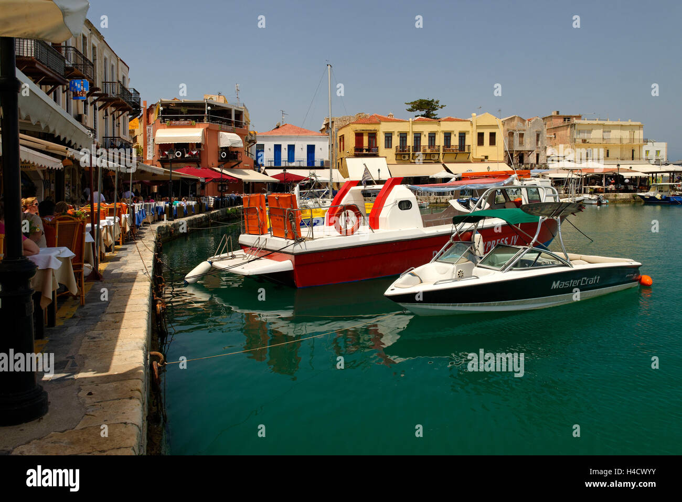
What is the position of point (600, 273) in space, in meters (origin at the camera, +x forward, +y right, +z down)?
(11.20, 5.61, 0.49)

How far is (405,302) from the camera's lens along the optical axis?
9617 millimetres

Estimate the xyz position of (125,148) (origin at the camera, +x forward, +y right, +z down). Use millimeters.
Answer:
(31734, -13186, -6248)

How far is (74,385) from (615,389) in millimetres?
6596

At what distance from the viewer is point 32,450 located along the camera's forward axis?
3635 millimetres

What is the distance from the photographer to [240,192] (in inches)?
1989

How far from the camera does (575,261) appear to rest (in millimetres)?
12383

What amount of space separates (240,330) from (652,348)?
7230 mm

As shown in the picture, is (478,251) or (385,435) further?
(478,251)

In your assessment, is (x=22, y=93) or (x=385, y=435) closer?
(x=22, y=93)

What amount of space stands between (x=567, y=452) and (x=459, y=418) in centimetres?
120

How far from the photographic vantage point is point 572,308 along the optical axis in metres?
10.8

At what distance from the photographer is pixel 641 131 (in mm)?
74625

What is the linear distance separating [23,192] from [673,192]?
69352 mm

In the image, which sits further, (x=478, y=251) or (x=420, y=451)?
(x=478, y=251)

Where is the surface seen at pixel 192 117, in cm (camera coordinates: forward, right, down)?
(4909, -1400, -1259)

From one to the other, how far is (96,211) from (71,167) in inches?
488

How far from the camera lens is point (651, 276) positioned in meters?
14.5

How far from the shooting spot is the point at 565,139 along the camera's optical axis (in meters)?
74.4

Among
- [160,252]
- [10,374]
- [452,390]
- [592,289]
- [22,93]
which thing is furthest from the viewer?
[160,252]

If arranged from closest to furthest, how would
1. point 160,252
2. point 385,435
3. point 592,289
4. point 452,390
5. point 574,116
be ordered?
1. point 385,435
2. point 452,390
3. point 592,289
4. point 160,252
5. point 574,116

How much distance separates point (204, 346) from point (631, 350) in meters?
7.14

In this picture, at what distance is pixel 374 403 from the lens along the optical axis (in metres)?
6.52
